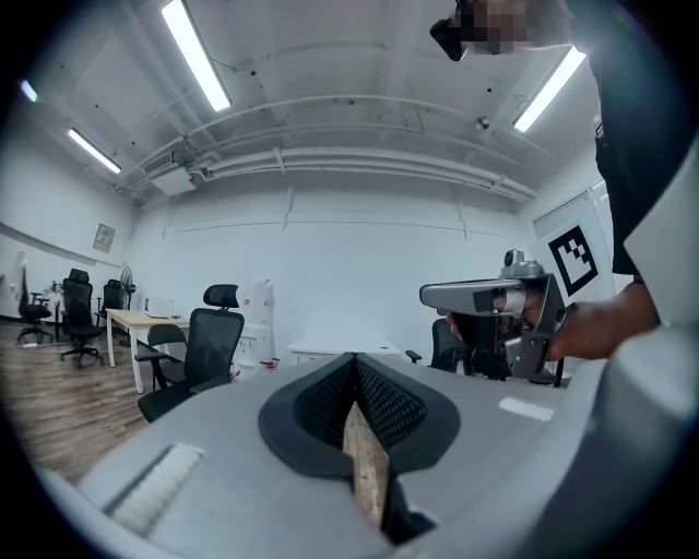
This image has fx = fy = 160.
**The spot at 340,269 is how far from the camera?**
1884 millimeters

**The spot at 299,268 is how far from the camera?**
1881 millimeters

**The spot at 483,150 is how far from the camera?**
1643 millimeters

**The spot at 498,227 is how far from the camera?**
2069 millimeters

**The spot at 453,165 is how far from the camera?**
1535 millimeters

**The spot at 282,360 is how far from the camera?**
1693 millimeters

